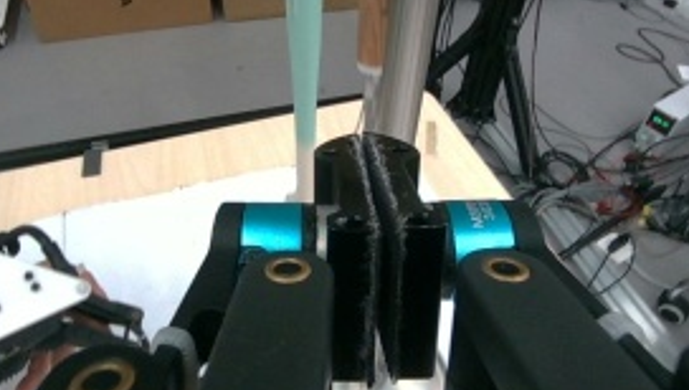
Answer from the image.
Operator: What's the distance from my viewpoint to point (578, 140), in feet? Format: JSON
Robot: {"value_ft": 5.4}
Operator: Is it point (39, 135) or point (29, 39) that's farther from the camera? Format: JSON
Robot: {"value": "point (29, 39)"}
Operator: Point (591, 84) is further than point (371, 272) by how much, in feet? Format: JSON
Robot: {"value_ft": 5.7}
